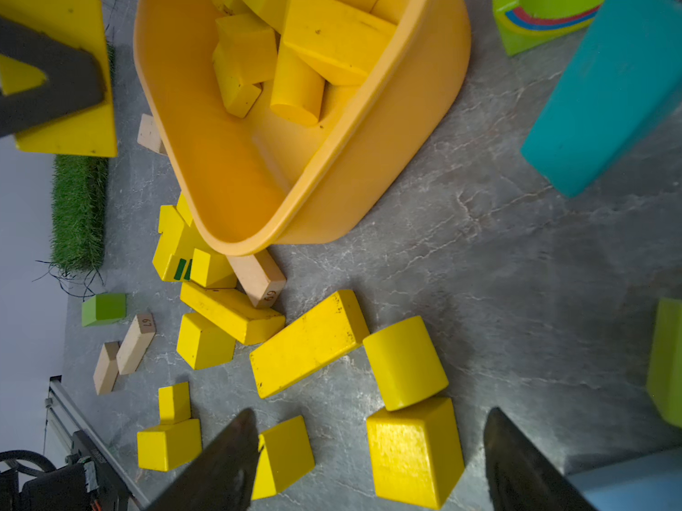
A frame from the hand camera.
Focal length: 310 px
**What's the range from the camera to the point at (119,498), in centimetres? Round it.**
38

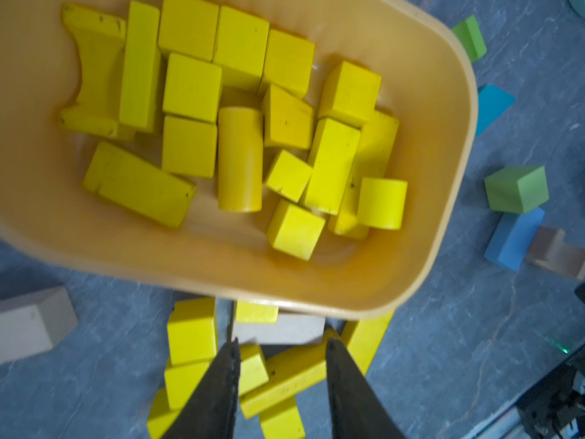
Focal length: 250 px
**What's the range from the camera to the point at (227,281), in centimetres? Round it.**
13

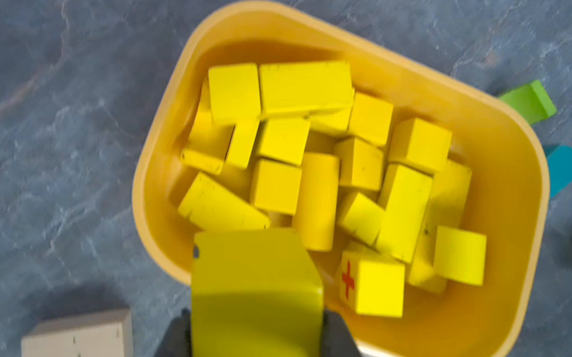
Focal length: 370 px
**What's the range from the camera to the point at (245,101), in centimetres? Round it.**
23

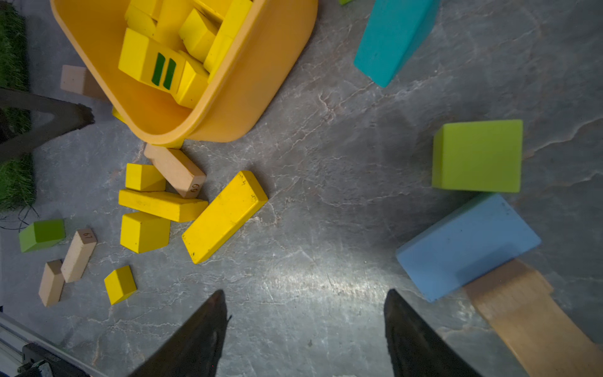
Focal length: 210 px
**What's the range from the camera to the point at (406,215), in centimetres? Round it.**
14

